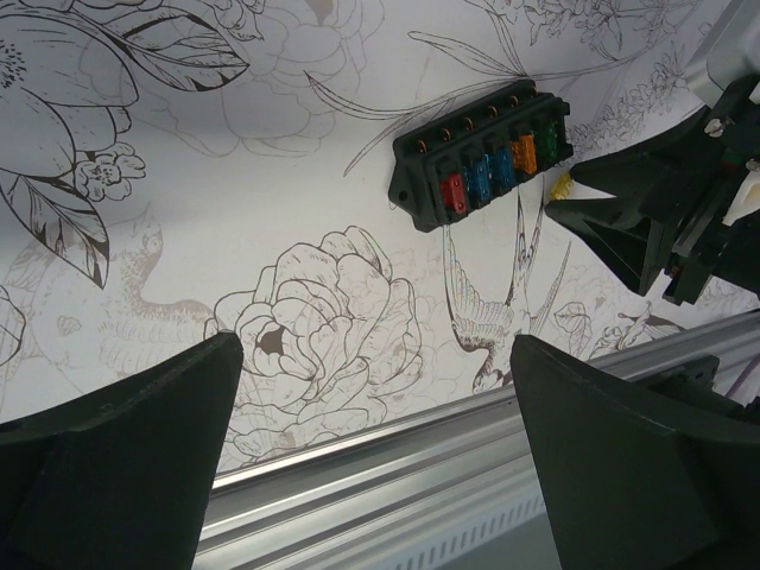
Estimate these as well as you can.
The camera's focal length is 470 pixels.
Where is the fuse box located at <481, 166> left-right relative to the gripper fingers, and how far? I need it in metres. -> Right by 0.054m
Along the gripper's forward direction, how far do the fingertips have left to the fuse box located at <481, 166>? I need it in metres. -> 0.104m
